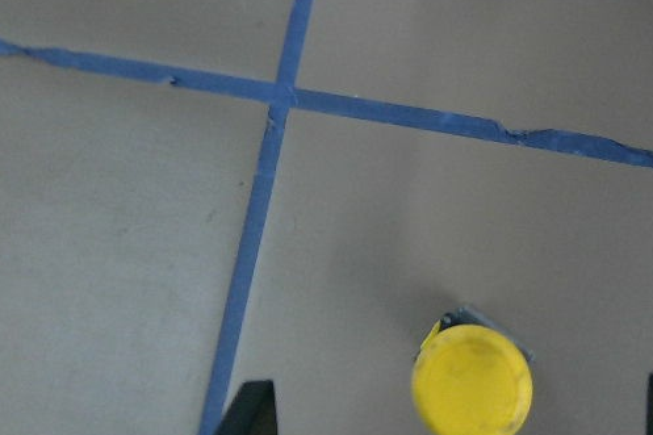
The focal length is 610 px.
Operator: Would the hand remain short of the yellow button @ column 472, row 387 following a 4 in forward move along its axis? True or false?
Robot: false
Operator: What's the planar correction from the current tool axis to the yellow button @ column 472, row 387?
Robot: 0.3 in to the right, then 0.9 in down
